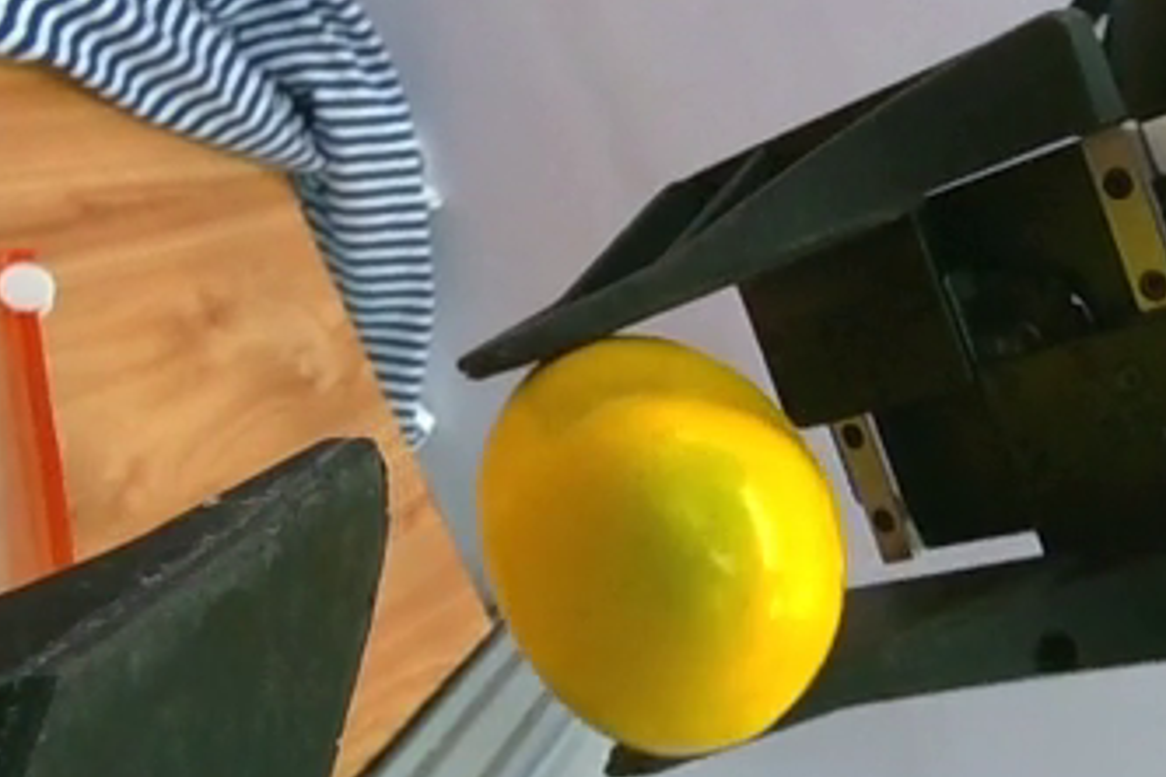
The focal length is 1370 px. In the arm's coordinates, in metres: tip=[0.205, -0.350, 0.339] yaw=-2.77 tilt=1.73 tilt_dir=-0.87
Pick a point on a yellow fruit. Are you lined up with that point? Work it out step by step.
Yellow fruit: at (660, 519)
Where the gripper would land if lowered vertically: left of the picture
Gap right in the picture ≈ 0.017 m
Gap up in the picture ≈ 0.031 m
Picture right, in the arm's axes = (cos(yaw), sin(yaw)) = (cos(-2.77), sin(-2.77)) = (-0.932, -0.363)
Picture up, in the arm's axes = (-sin(yaw), cos(yaw)) = (0.363, -0.932)
Move = gap right * picture right + gap up * picture up = 0.017 * (-0.932, -0.363) + 0.031 * (0.363, -0.932) = (-0.005, -0.035) m
Goal = tip + move = (0.205, -0.350) + (-0.005, -0.035) = (0.200, -0.385) m
Distance to move = sqrt((-0.005)^2 + (-0.035)^2) = 0.035 m
Lined up (within 0.02 m)? 0.035 >= 0.02, so no
